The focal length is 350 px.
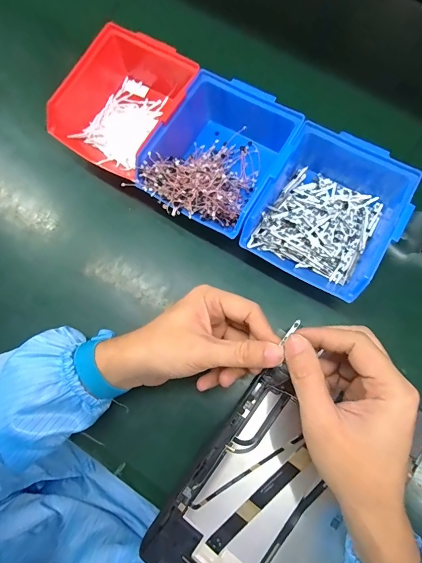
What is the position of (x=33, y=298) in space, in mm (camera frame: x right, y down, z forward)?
(-197, 19, 385)

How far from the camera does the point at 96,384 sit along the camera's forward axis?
11.29 inches

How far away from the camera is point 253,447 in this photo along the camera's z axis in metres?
0.30

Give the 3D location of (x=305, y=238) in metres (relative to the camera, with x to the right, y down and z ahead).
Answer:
(0.096, -0.044, 0.356)

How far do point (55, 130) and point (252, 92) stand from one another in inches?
8.36

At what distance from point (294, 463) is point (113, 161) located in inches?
13.92

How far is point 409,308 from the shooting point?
36.2 cm

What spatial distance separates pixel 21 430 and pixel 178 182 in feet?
0.85

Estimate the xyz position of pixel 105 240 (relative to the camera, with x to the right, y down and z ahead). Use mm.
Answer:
(-117, -46, 392)

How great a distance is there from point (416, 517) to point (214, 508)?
19.4 centimetres

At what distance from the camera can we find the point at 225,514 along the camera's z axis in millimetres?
288

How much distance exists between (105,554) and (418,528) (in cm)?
29.6

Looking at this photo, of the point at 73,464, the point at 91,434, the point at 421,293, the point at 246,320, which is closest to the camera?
the point at 246,320

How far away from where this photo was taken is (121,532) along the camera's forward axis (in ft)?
1.14

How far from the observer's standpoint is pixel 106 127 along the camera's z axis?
41.2 cm

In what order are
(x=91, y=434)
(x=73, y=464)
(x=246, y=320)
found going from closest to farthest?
1. (x=246, y=320)
2. (x=91, y=434)
3. (x=73, y=464)

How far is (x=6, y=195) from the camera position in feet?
1.35

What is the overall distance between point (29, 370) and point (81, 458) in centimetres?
20.7

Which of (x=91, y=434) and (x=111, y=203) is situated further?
(x=111, y=203)

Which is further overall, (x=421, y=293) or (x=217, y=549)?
(x=421, y=293)

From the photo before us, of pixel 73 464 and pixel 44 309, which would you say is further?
pixel 73 464

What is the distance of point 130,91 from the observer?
0.44 meters

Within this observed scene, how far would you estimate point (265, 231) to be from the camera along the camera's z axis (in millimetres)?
357
